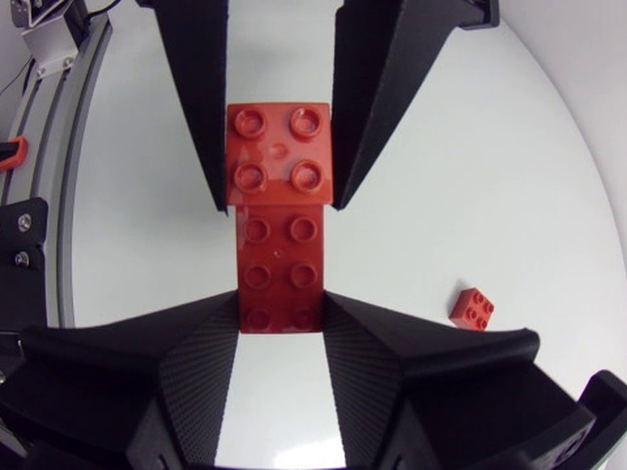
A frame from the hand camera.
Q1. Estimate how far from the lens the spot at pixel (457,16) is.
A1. Approx. 0.062 m.

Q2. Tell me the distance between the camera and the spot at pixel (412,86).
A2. Approx. 0.075 m.

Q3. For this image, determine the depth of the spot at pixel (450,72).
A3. Approx. 0.344 m.

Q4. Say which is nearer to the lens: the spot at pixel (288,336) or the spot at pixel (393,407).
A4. The spot at pixel (393,407).

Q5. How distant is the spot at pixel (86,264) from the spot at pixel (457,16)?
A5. Approx. 0.270 m.

